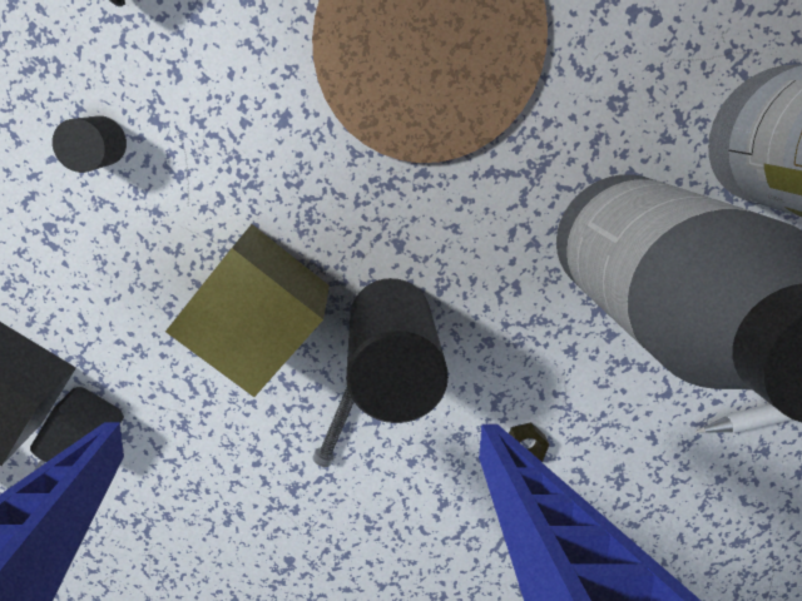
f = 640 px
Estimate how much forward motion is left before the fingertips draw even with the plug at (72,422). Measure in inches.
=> ~3.5 inches
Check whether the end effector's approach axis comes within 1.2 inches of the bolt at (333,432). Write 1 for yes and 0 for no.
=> 0
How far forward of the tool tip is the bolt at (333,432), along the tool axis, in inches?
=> ~4.1 inches
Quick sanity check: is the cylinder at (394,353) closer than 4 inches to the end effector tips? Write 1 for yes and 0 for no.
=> 1
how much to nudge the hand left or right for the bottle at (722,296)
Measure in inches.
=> right: 4.2 inches
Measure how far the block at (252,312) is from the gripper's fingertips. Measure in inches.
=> ~2.9 inches
